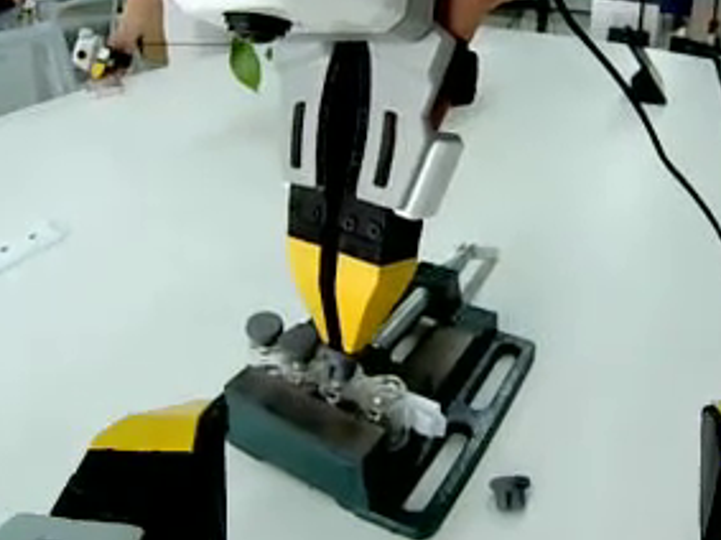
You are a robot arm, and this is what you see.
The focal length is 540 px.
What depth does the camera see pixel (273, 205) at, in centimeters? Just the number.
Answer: 52.4
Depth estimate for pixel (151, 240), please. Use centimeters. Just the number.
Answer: 46.4
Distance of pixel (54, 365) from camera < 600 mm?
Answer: Yes.
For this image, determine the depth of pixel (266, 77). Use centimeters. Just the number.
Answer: 103.3
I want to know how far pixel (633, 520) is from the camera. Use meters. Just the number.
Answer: 0.211
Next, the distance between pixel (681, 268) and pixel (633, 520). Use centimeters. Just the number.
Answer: 25.5
